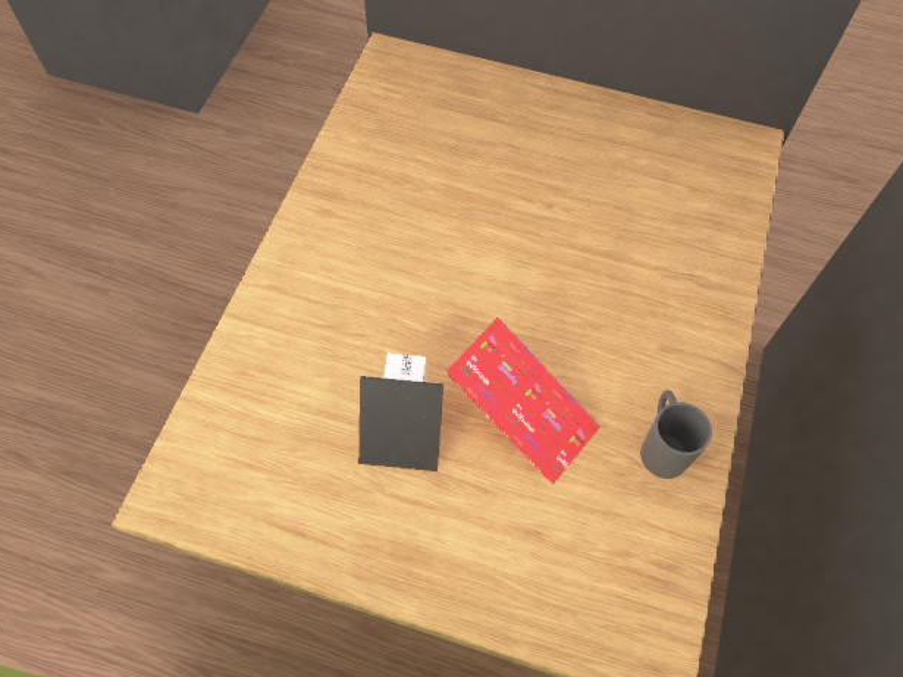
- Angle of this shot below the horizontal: 61°
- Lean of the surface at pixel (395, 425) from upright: 34°
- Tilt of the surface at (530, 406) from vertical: 64°
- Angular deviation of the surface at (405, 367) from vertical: 90°
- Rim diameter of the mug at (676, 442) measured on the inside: 66 millimetres
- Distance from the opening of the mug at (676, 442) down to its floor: 95 millimetres
